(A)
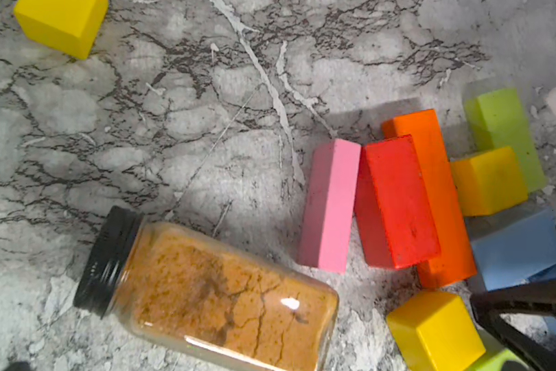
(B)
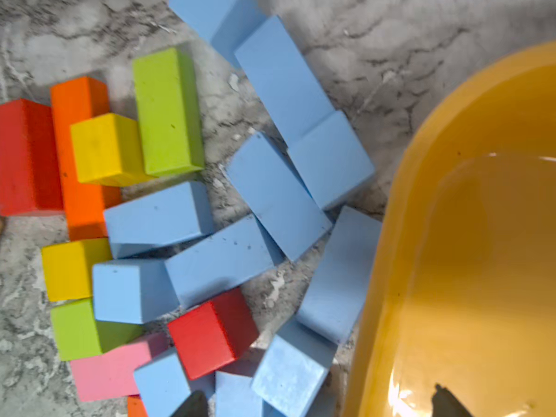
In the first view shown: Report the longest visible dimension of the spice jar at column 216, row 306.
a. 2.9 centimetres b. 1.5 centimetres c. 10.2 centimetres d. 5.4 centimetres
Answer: c
